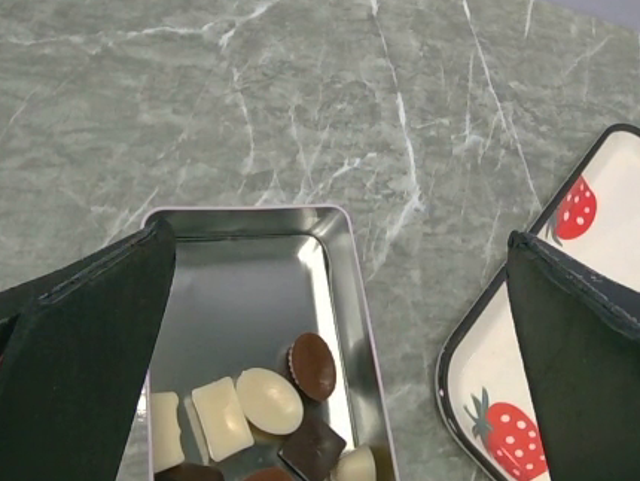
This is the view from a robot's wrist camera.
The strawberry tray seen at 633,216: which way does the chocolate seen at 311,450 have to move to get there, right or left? right
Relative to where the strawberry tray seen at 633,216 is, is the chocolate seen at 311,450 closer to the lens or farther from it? closer
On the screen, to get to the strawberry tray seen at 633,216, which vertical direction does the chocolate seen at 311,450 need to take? up
